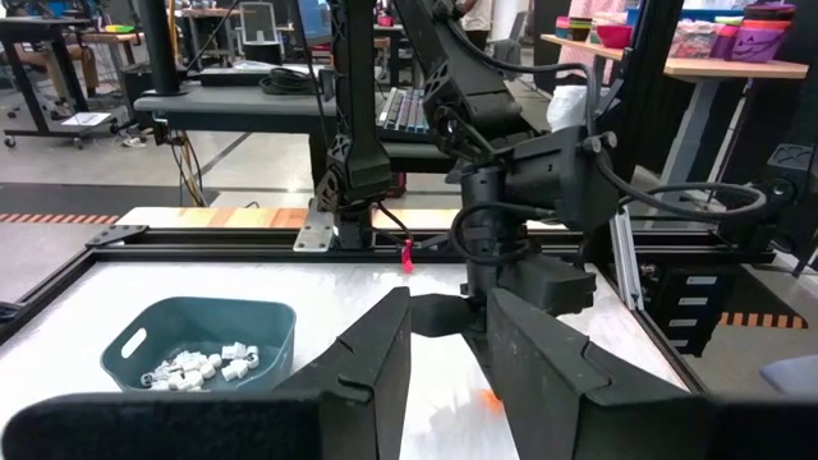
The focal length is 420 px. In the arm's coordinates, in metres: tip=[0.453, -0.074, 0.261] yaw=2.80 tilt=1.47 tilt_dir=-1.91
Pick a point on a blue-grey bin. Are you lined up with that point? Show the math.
Blue-grey bin: pixel (188, 323)
Going straight down, the gripper lands: below the picture
Gap right in the picture ≈ -0.233 m
Gap up in the picture ≈ 0.248 m
Picture right, in the arm's axes = (cos(yaw), sin(yaw)) = (cos(2.80), sin(2.80)) = (-0.942, 0.335)
Picture up, in the arm's axes = (-sin(yaw), cos(yaw)) = (-0.335, -0.942)
Move = gap right × picture right + gap up × picture up = -0.233 × (-0.942, 0.335) + 0.248 × (-0.335, -0.942) = (0.136, -0.312) m
New position = tip + move = (0.453, -0.074) + (0.136, -0.312) = (0.589, -0.386) m
Length of the move = √(0.136² + (-0.312)²) = 0.340 m
Lined up (within 0.02 m)? 0.340 ≥ 0.02, so no
